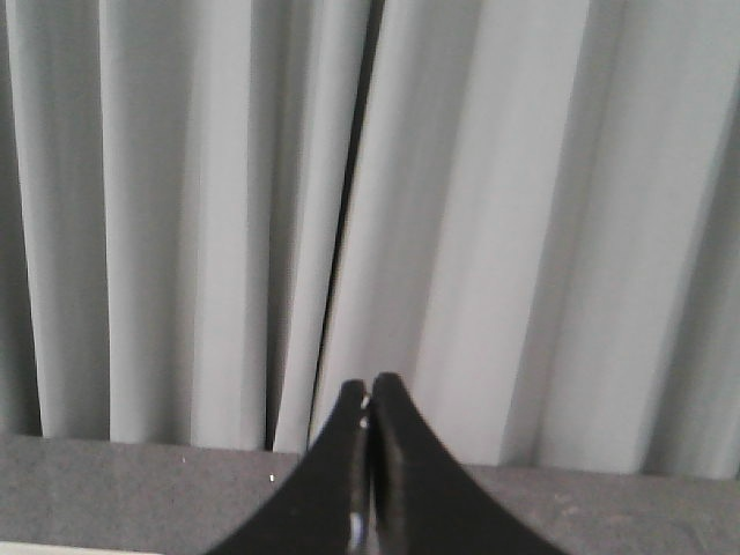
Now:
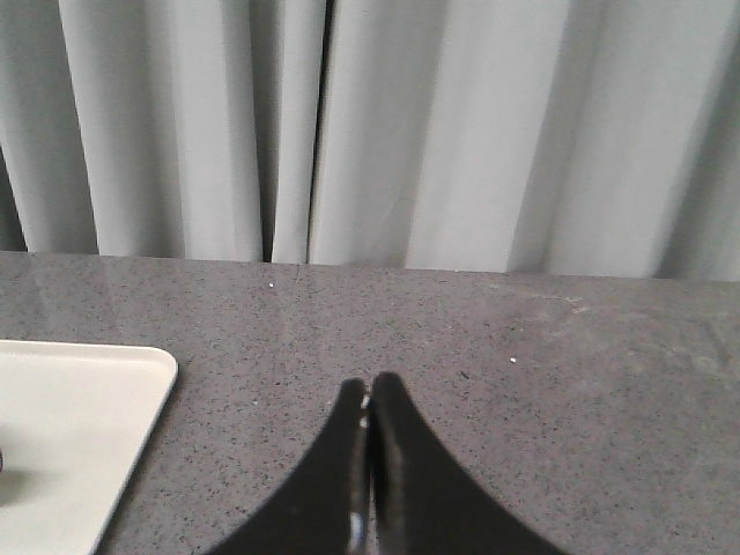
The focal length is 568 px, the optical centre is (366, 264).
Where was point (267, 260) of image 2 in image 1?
[269, 447]
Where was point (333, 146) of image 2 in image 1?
[336, 347]
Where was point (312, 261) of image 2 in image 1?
hidden
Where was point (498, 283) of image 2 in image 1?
[490, 479]
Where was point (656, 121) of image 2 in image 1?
[626, 332]
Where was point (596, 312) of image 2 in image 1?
[584, 515]
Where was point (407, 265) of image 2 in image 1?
hidden
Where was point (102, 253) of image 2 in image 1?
[113, 440]
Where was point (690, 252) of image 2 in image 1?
[673, 446]
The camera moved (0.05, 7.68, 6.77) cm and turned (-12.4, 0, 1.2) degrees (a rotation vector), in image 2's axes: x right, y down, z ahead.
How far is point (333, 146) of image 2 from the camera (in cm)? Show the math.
In image 1: (336, 347)
Lens distortion: small
Corrected for the turn = (336, 347) rotated by (12.4, 0, -1.2) degrees = (337, 224)
Disparity in y = 224 - 146 = 78 px
Pixels from centre = 224 - 264 = -40 px
Depth = (focal length · move down - pixels from centre · move ahead) / disparity = (568 · 7.68 - (-40) · 6.77) / 78 = (4362.24 - (-270.8)) / 78 = 4633.04 / 78 = 59.4 cm
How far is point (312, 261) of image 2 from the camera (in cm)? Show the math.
In image 1: hidden, so can't triangulate
Depth ≈ 67.5 cm
